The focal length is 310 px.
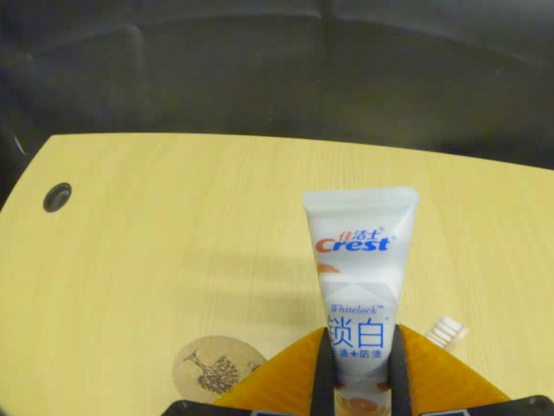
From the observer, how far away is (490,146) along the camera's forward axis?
0.422 meters

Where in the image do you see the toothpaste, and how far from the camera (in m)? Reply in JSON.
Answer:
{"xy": [360, 302], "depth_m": 0.097}

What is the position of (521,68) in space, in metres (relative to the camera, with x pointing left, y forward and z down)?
(-0.342, 0.292, -0.240)

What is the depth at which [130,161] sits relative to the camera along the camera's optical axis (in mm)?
438

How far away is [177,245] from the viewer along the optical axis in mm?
330

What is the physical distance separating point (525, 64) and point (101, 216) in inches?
25.59

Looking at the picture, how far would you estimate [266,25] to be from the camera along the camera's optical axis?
341mm

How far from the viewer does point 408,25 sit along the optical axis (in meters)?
0.300

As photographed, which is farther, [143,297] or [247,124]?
[247,124]

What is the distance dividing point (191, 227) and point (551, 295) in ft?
1.482

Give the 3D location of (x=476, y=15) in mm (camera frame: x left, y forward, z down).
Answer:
(-238, 255, -290)

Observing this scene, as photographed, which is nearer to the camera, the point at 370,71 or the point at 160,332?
the point at 160,332

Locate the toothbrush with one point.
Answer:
[448, 330]

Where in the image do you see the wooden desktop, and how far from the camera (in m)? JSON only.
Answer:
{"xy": [143, 254], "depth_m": 0.325}

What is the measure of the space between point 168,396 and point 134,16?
1.771 ft

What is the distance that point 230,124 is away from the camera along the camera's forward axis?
0.485 meters

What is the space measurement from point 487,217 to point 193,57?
19.48 inches

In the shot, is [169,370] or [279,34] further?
[279,34]

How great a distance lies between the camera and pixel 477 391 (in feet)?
0.207

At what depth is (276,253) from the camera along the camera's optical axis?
1.031 feet

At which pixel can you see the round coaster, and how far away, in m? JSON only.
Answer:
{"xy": [215, 366], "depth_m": 0.243}
